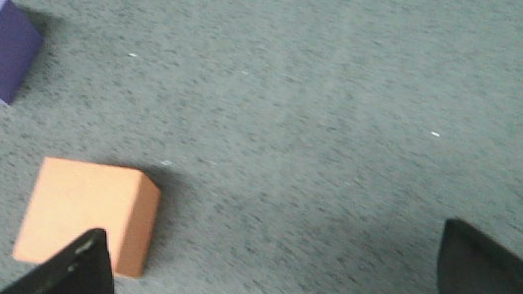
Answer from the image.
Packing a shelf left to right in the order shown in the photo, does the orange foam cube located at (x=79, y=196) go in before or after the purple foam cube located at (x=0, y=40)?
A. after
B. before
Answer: A.
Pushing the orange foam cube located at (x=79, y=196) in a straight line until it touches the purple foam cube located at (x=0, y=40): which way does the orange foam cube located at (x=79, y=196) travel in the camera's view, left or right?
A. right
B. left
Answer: B.
